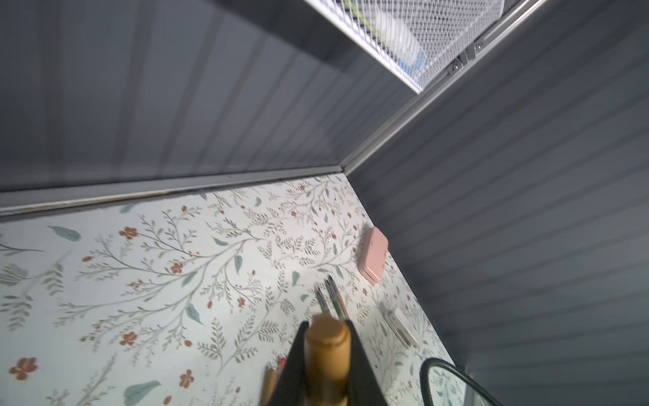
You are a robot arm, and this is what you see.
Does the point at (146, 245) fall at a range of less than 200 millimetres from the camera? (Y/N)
N.

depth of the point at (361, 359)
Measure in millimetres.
I'd estimate 72 millimetres.

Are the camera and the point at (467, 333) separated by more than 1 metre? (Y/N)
N.

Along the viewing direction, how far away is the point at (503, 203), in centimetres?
Approximately 59.4 centimetres.

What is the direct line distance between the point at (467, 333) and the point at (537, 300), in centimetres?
My estimate is 21.0 centimetres.

